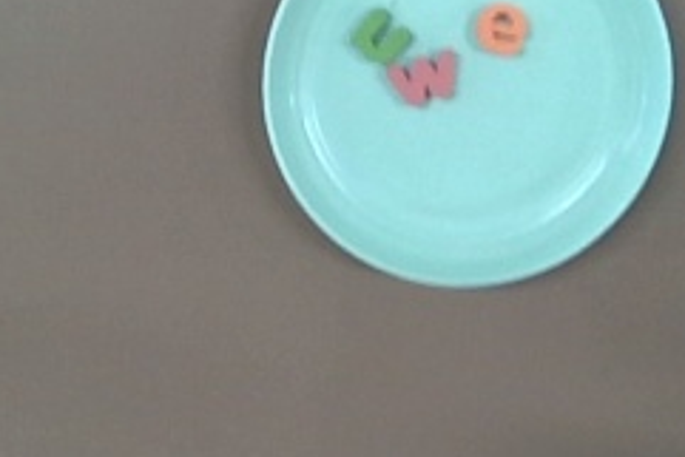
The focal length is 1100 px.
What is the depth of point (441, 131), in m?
0.565
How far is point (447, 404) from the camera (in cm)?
60.3
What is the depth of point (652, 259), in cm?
57.1
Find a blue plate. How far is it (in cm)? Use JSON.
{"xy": [481, 185], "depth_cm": 56.8}
